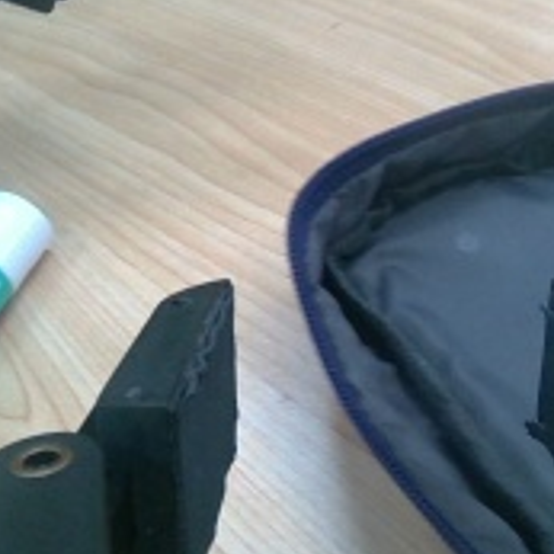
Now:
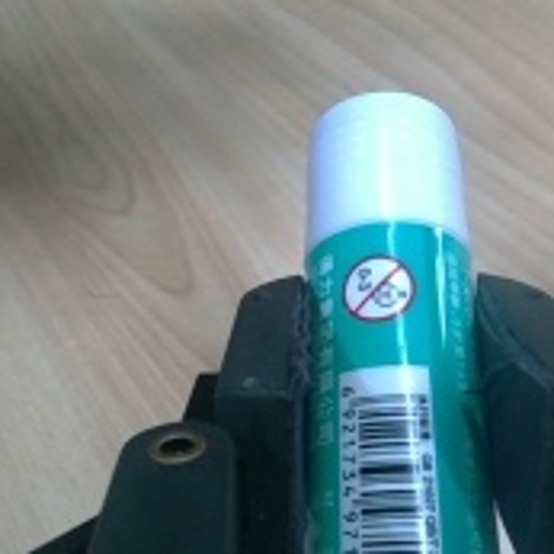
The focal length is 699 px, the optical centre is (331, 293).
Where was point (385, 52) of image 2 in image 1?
[148, 126]
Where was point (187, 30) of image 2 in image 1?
out of view
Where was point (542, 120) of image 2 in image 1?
[274, 158]
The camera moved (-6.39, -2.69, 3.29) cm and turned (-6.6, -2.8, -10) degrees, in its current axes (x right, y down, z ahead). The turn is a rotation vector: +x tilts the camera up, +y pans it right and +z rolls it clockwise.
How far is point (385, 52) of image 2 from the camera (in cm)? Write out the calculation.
Match in image 1: (148, 126)
Lens distortion: small
Without the rotation = (148, 126) rotated by (6.6, 2.8, 10) degrees = (217, 13)
Disparity in x = 217 - 385 = -168 px
Pixels from centre = 217 - 331 = -114 px
Depth = (focal length * move right - pixels from centre * move ahead) / disparity = (699 * (-6.39) - (-114) * 3.29) / (-168) = (-4466.61 - (-375.06)) / (-168) = -4091.55 / (-168) = 24.4 cm
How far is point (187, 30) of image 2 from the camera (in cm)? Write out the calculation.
Match in image 1: out of view, so can't triangulate
Depth by eye ≈ 25.5 cm
